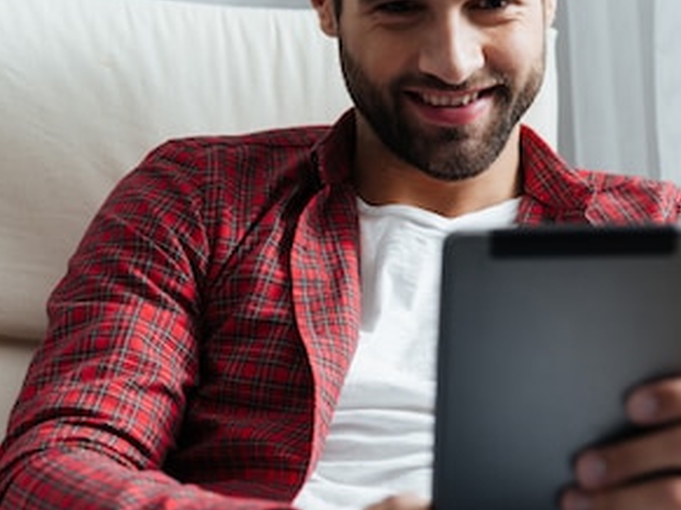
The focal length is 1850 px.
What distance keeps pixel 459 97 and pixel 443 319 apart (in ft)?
1.92

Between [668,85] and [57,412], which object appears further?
[668,85]

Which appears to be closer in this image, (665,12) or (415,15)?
(415,15)

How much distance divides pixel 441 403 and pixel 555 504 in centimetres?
9

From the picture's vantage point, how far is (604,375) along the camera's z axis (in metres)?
1.01

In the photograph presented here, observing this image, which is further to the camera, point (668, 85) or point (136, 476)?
point (668, 85)

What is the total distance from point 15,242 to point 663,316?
89 centimetres

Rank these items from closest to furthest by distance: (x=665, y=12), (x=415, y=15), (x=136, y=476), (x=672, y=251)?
1. (x=672, y=251)
2. (x=136, y=476)
3. (x=415, y=15)
4. (x=665, y=12)

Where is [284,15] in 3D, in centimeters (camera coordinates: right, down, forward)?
(-6, -25, 191)

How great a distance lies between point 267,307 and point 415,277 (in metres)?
0.13

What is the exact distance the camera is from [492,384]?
1021mm

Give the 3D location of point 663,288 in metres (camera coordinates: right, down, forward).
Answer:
(0.17, 0.02, 0.99)

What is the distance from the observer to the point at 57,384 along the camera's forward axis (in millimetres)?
1421

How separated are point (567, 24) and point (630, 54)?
14 centimetres

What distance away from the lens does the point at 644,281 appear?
99 cm

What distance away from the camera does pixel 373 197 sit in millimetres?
1658

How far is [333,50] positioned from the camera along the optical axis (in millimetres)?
1899

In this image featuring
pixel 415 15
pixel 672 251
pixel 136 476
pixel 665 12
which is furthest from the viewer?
pixel 665 12

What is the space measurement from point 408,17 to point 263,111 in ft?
1.09

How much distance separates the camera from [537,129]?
189 cm

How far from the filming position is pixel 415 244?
159 centimetres

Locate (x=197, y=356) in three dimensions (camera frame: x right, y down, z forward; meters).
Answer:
(-0.12, 0.08, 1.53)
